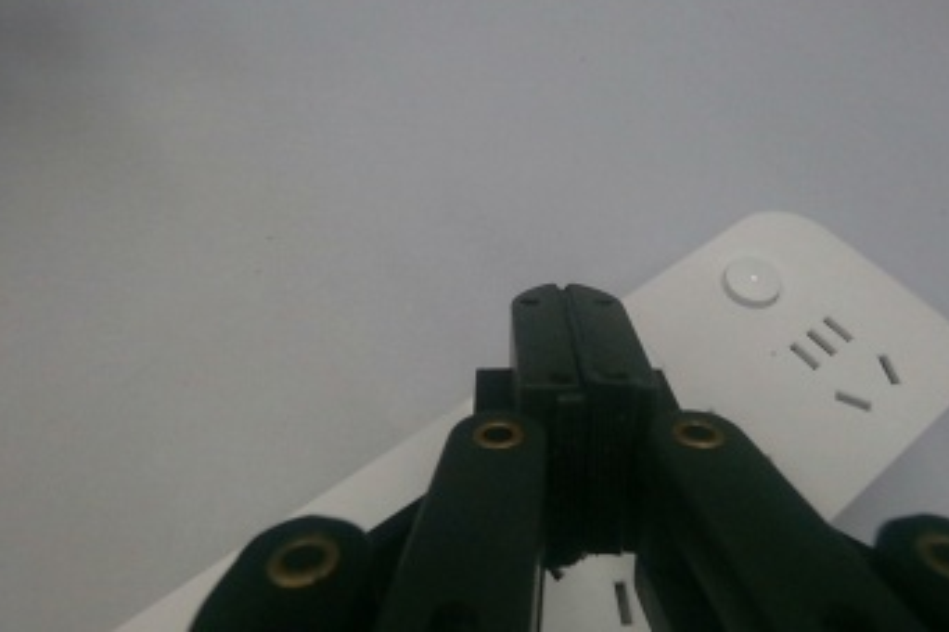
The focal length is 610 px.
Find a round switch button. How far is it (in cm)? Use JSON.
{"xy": [750, 277], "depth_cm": 15.4}
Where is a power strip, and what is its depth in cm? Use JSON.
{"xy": [791, 338], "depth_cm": 14.6}
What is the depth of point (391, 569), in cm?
6.1
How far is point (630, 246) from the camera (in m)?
0.204
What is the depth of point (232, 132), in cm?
23.7
